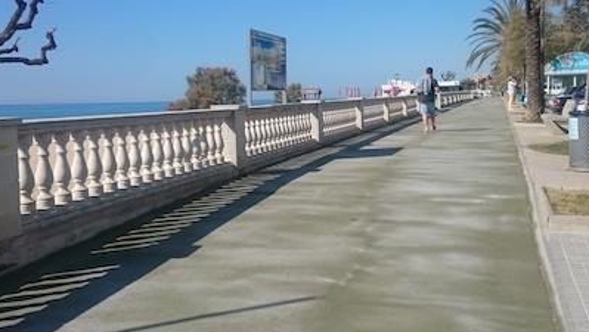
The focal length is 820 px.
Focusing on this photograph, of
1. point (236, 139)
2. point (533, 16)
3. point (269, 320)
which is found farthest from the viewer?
point (533, 16)

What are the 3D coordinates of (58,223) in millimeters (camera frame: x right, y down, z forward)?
(-2225, 542, 7800)

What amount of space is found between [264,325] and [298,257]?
6.51ft

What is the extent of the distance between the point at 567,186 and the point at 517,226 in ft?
8.10

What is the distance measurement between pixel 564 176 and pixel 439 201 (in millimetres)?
2691

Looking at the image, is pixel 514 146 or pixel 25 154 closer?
pixel 25 154

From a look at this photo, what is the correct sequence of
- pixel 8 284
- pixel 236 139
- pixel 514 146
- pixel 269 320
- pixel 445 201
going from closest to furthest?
1. pixel 269 320
2. pixel 8 284
3. pixel 445 201
4. pixel 236 139
5. pixel 514 146

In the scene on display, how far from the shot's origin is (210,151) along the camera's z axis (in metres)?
12.7

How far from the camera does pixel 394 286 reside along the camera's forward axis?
6.44 metres

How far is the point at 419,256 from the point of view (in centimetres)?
748

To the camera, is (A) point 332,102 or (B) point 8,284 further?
(A) point 332,102

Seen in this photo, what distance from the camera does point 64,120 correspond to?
322 inches

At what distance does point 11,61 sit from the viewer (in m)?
33.1

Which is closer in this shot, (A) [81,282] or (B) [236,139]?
(A) [81,282]

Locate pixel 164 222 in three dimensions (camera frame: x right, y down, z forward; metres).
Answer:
(-1.46, 0.63, 9.29)

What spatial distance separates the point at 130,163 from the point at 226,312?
167 inches

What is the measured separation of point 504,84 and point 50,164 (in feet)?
240

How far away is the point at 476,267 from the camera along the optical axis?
703 cm

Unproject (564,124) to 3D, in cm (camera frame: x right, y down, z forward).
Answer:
(930, -142, 2812)

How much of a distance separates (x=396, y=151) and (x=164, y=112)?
814 centimetres

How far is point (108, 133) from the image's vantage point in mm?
9329

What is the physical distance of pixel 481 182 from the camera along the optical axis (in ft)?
40.9

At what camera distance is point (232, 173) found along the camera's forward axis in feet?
43.2
